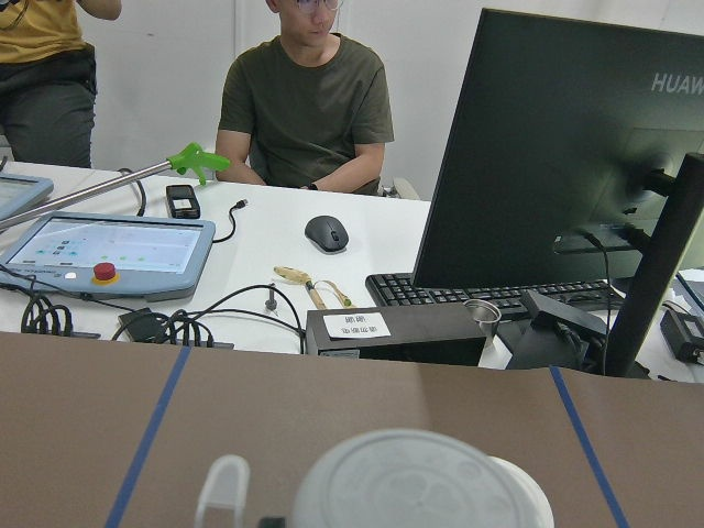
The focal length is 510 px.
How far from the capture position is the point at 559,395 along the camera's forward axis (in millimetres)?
533

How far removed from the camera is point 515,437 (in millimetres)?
480

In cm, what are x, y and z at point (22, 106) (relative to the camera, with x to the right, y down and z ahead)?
(-85.7, -40.5, 131.3)

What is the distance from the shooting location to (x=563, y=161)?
56.3 cm

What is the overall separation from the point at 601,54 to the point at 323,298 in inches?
19.90

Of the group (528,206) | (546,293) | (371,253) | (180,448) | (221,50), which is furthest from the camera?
(221,50)

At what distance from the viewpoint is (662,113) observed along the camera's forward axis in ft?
1.846

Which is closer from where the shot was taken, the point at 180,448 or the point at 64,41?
the point at 180,448

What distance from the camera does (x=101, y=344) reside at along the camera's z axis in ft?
1.717

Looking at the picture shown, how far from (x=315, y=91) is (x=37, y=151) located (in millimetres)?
724

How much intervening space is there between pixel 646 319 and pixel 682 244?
0.104m

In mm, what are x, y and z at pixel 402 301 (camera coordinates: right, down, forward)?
(77, 62, 802)

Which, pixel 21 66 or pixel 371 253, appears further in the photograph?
pixel 21 66

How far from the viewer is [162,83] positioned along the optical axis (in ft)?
7.322

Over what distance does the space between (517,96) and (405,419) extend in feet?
1.099

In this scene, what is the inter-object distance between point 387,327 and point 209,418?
0.275 m

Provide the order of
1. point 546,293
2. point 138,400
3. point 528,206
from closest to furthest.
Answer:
point 138,400, point 528,206, point 546,293

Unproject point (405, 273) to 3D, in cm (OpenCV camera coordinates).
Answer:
(9.1, 1.9, 89.1)

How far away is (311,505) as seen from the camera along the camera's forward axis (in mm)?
201

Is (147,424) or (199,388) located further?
(199,388)

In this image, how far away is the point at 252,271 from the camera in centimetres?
86.8

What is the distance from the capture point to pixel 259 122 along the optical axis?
143.0cm

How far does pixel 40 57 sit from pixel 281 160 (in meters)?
0.691
